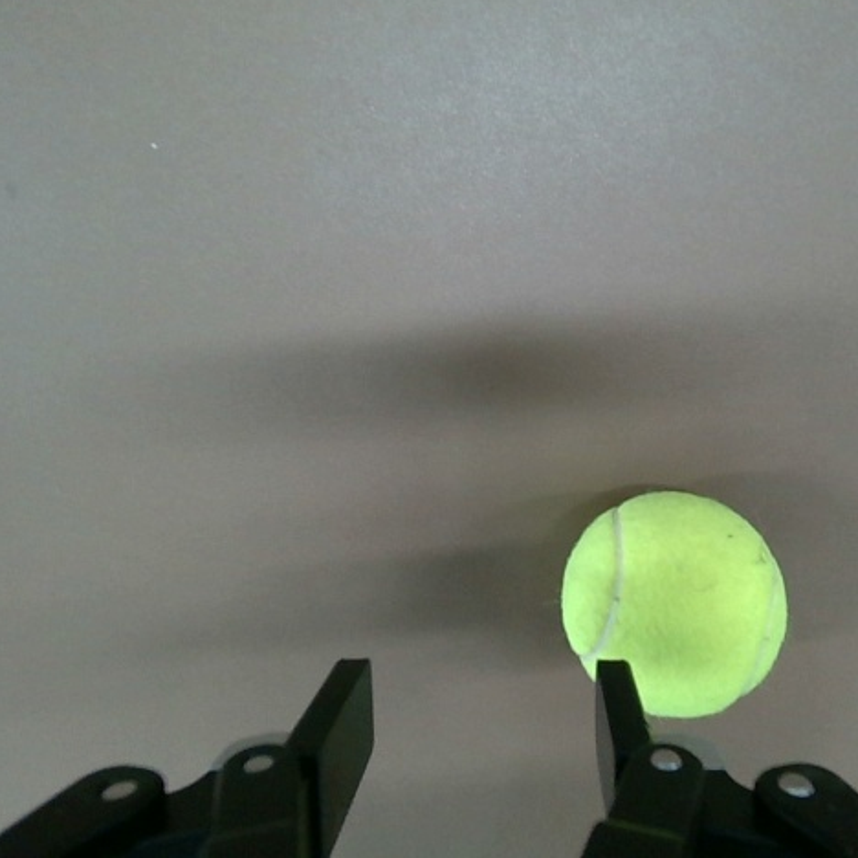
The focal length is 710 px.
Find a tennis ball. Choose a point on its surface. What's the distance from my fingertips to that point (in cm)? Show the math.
Where the fingertips would meet: pixel (481, 694), depth ≈ 16.4 cm
Tennis ball: pixel (673, 591), depth ≈ 19.2 cm
Forward = object depth − fingertip depth = 19.2 − 16.4 = 2.8 cm
Right of the fingertips ≈ 5.0 cm
Down from the fingertips ≈ -1.8 cm
Total distance = √(forward² + right² + down²) = √(2.8² + 5.0² + (-1.8)²) = 6.0 cm
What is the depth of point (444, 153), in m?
0.21
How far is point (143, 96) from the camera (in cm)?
20.3
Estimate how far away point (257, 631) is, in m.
0.25
